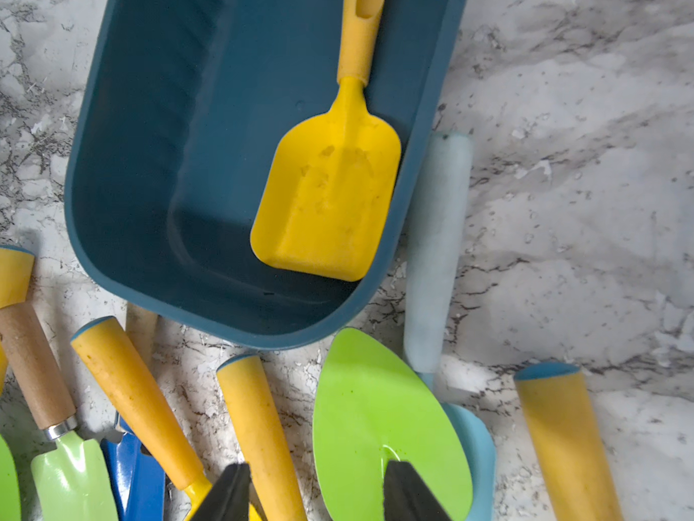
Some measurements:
**In a list sorted by decreasing x-coordinate, would an object exactly at the image centre come after or before the yellow shovel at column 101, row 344?**
Before

**To slide the yellow shovel to the nearest side edge of the photo, which way should it move, left or right?**
Left

